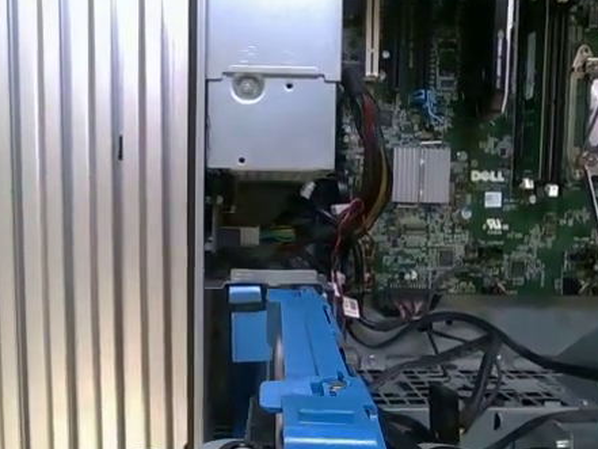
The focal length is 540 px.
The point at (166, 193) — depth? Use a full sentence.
From where the picture was taken, the point at (166, 193) is about 43.6cm away.
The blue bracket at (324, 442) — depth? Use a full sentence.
From where the picture was taken, the blue bracket at (324, 442) is about 10.9cm away.
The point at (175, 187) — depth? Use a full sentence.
From where the picture was taken, the point at (175, 187) is about 43.4cm away.
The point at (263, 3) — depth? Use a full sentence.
From where the picture was taken, the point at (263, 3) is about 26.9cm away.
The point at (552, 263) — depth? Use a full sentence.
From where the picture was taken, the point at (552, 263) is about 44.4cm away.
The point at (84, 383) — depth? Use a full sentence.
From where the picture was taken, the point at (84, 383) is about 43.2cm away.
